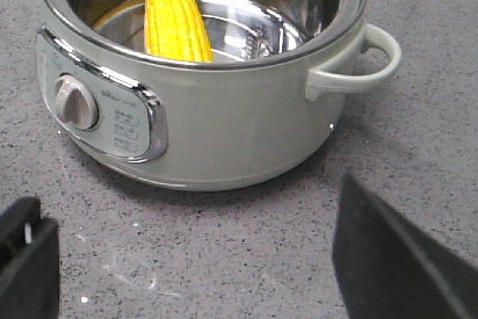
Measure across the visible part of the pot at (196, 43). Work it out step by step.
Real span: about 24.2 cm
Edge pixels: (37, 43), (397, 43)
Span in pixels = 397 - 37 = 360 px
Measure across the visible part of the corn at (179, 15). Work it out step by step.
Real span: about 4.4 cm
Edge pixels: (145, 15), (201, 15)
Span in pixels = 201 - 145 = 56 px
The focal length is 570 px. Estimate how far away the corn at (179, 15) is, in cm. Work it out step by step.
Distance from the camera = focal length * real span / span in pixels = 570 * 4.4 / 56 = 44.8 cm
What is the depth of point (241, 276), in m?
0.383
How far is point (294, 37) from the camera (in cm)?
47.9
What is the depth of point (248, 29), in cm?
51.0
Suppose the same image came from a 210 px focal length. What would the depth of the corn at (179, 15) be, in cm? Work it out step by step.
Distance from the camera = focal length * real span / span in pixels = 210 * 4.4 / 56 = 16.5 cm
